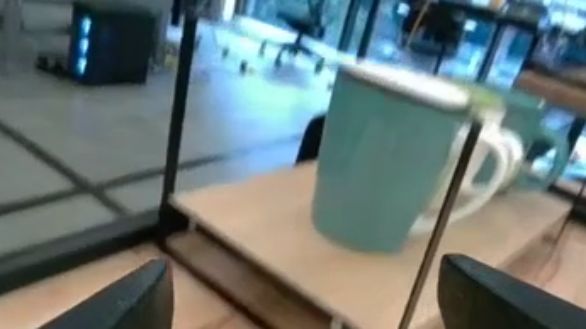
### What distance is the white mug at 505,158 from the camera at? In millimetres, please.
376 mm

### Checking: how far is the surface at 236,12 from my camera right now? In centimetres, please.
507.2 cm

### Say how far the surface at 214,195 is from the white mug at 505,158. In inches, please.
8.2 in

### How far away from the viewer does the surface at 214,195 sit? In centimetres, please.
42.1 cm

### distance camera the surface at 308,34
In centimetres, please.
478.2 cm

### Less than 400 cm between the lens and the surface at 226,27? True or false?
false

